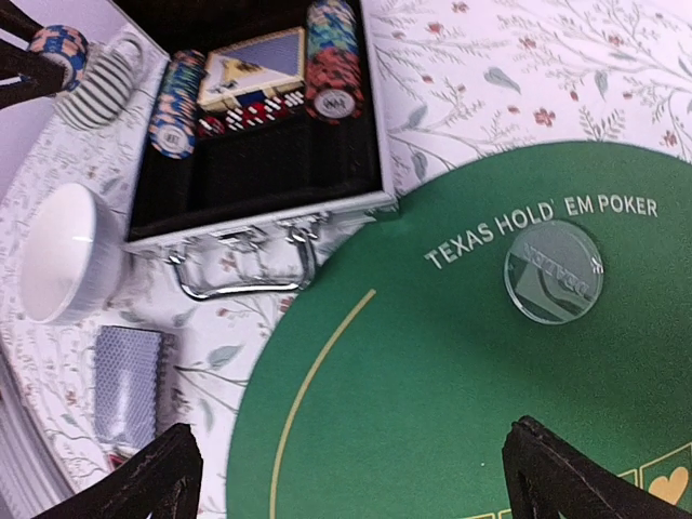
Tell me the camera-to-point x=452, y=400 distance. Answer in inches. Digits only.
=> 7.4
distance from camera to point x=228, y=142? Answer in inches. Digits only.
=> 10.8
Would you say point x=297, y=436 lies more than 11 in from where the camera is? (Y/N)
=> N
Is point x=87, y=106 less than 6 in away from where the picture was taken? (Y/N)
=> N
